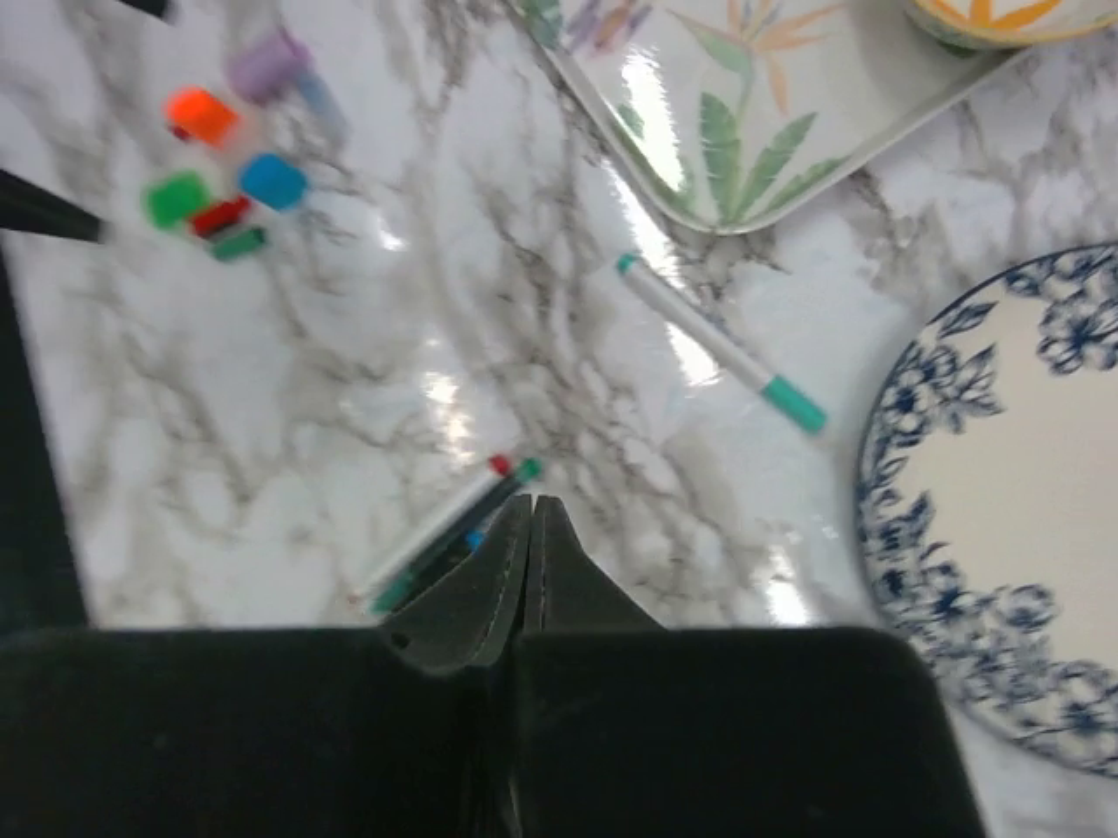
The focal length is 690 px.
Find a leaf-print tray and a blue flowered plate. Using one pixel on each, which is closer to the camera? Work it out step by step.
Leaf-print tray: at (739, 105), depth ≈ 32.7 cm
Blue flowered plate: at (987, 463), depth ≈ 29.6 cm
Comparison: 29.6 < 32.7
Closer to the camera: blue flowered plate
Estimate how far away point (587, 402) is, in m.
0.340
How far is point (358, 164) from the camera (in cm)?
37.1
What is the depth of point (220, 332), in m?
0.383
